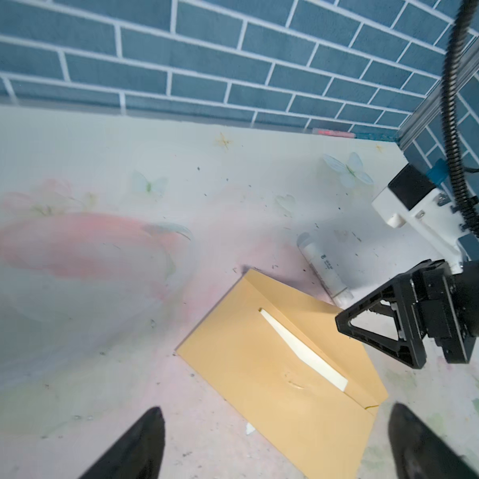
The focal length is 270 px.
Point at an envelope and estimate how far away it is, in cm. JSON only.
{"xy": [313, 420], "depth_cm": 29.3}
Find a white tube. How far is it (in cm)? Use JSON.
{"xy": [339, 293], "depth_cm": 35.8}
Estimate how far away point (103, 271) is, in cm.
27.9
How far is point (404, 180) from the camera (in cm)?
22.9
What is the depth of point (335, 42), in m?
0.43
